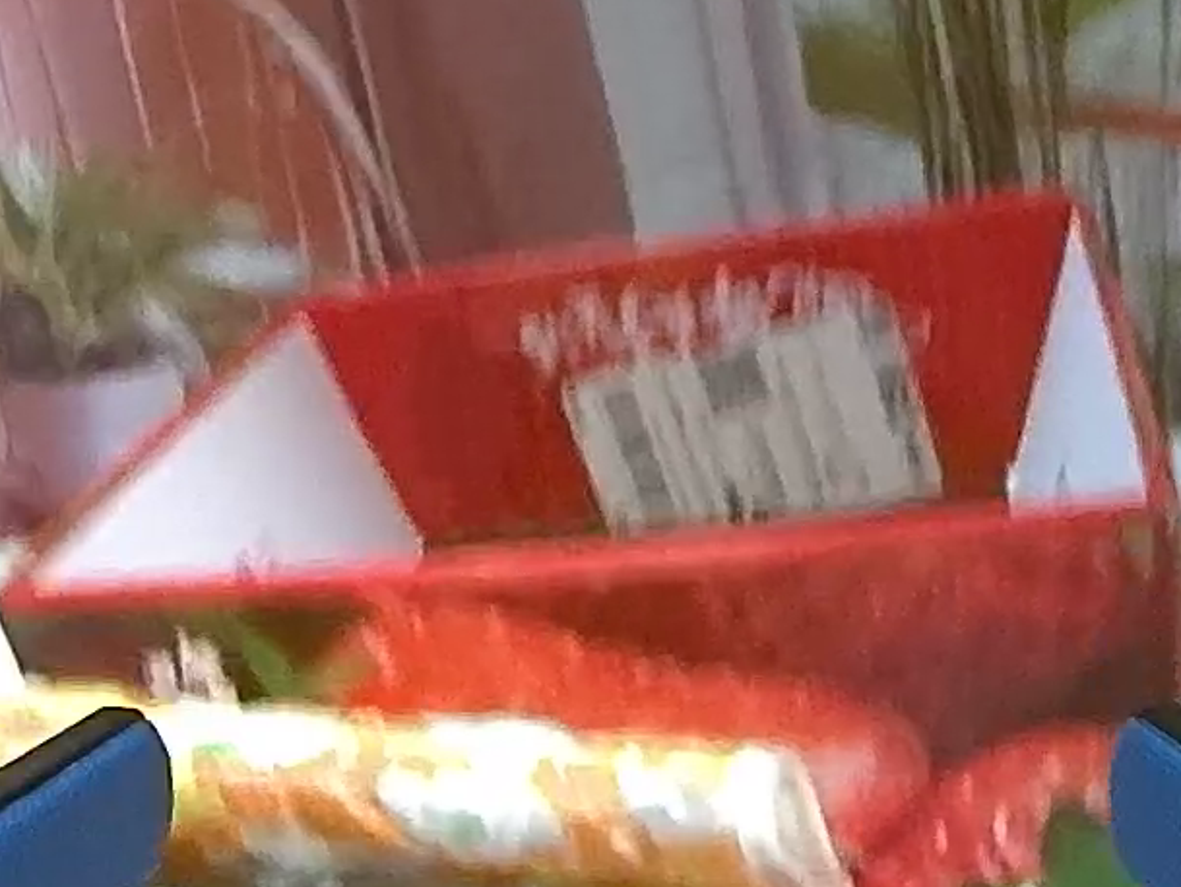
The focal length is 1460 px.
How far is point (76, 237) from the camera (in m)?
0.75
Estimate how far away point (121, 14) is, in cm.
68.8
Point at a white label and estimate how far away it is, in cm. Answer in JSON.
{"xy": [799, 416], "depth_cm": 54.0}
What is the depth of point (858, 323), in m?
0.52
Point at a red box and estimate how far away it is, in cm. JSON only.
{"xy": [390, 443], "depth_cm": 58.2}
